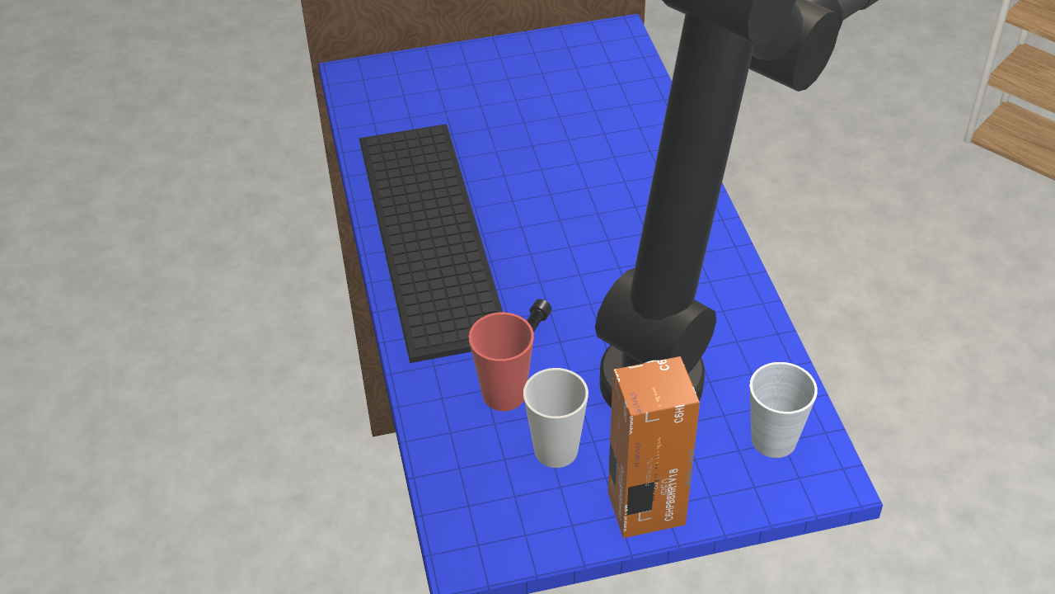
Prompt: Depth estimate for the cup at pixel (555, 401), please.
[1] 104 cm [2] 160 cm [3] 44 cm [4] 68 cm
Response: 2

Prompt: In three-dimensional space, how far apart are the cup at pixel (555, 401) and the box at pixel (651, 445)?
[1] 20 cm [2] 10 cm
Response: 1

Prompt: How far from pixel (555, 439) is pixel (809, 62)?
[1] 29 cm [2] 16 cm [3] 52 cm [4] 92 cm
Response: 3

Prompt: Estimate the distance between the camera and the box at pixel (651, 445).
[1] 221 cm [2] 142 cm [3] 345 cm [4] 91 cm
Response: 2

